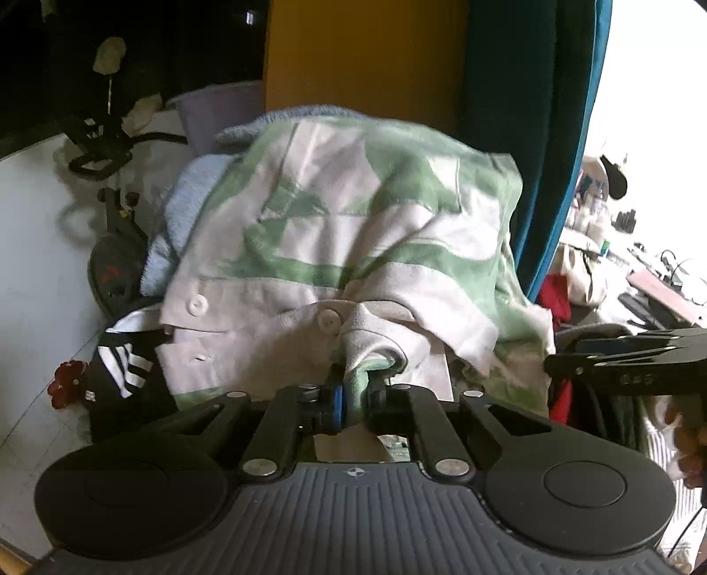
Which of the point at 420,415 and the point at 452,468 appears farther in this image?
the point at 420,415

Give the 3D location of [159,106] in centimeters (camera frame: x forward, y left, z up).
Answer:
(99.8, 78.7, 74.6)

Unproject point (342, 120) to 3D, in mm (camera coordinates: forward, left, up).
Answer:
(257, 11, 147)

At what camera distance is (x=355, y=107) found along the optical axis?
378 mm

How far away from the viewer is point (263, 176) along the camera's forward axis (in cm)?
24.2

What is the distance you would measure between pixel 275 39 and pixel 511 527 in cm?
51.5

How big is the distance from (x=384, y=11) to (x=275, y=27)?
154 millimetres

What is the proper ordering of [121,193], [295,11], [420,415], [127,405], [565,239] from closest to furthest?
1. [420,415]
2. [127,405]
3. [295,11]
4. [565,239]
5. [121,193]

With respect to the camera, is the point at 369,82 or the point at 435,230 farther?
the point at 369,82

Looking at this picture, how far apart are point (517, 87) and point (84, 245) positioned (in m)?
1.55

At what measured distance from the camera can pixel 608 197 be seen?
71.0cm

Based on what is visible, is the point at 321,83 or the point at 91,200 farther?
the point at 91,200

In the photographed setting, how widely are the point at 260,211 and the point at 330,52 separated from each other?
0.916 feet

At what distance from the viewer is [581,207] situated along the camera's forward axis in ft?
2.48

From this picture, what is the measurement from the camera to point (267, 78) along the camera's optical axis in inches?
15.25

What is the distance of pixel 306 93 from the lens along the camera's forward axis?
38.6cm

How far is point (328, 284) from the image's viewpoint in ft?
0.68

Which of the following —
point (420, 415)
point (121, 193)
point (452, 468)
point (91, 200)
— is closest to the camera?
point (452, 468)

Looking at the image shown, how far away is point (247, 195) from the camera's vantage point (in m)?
0.24

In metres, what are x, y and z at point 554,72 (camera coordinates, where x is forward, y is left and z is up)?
(0.228, -0.197, 0.218)

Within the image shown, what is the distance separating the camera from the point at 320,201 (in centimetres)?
22.3

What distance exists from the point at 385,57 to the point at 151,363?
1.408ft

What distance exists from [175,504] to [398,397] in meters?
0.07
